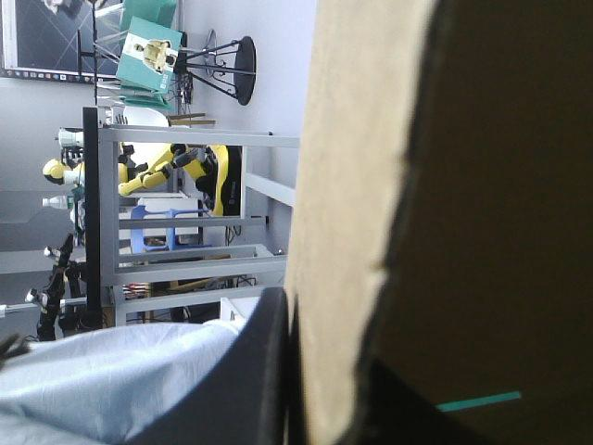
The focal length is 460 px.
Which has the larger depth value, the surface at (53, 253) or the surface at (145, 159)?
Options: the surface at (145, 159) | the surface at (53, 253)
the surface at (145, 159)
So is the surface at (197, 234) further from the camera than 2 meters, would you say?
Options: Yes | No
Yes
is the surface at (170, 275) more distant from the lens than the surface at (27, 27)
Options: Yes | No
No
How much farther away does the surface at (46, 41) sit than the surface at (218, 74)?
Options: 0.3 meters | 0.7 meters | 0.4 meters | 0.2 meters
0.7 meters
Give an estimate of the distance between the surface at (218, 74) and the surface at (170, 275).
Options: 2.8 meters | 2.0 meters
2.0 meters
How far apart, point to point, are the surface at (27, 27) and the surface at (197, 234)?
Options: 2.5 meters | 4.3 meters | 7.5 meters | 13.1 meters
2.5 meters
